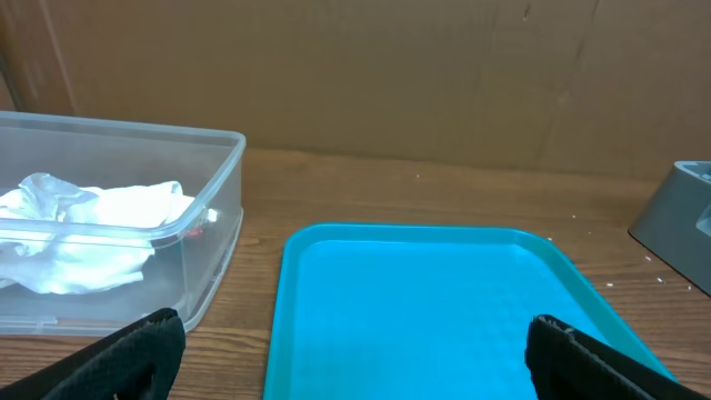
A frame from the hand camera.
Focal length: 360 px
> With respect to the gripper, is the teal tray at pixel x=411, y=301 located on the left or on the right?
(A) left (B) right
B
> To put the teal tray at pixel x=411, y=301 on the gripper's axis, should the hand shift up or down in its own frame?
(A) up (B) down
B
